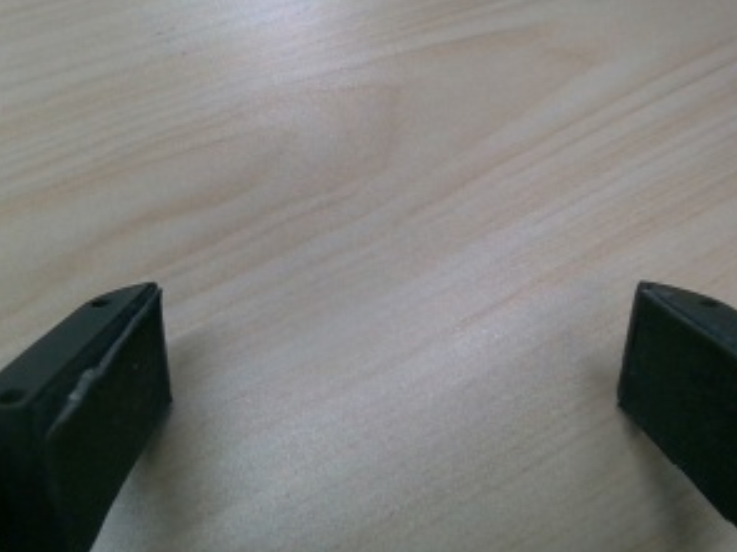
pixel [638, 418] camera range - 9.7 cm
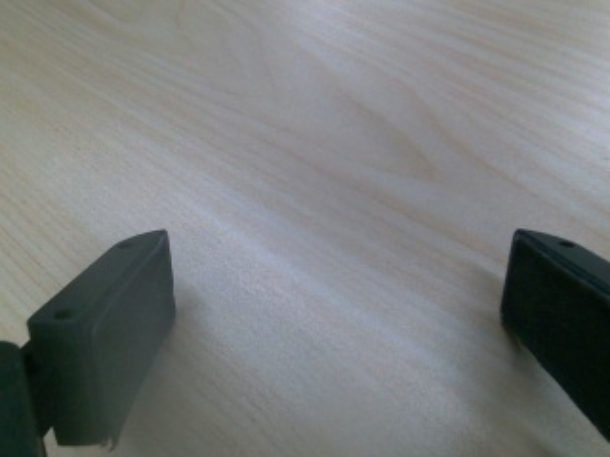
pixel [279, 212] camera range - 11.5 cm
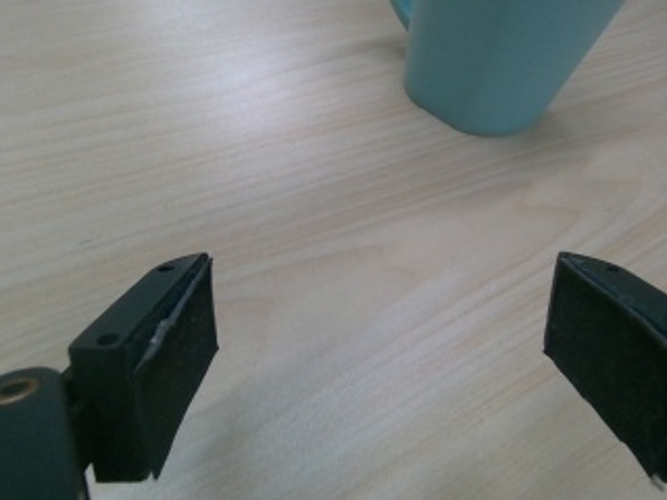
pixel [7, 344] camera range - 13.4 cm
